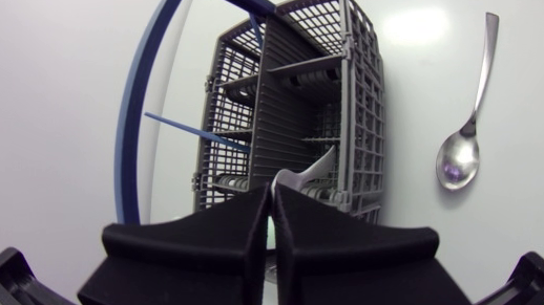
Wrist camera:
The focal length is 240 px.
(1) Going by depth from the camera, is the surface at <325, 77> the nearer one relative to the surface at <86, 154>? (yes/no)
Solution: yes
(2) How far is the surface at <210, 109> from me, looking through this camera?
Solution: about 243 millimeters
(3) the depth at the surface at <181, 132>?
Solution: about 491 millimeters
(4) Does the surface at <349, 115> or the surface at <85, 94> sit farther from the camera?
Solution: the surface at <85, 94>
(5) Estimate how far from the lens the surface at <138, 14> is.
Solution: about 488 millimeters
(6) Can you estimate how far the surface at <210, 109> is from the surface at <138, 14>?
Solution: about 503 millimeters
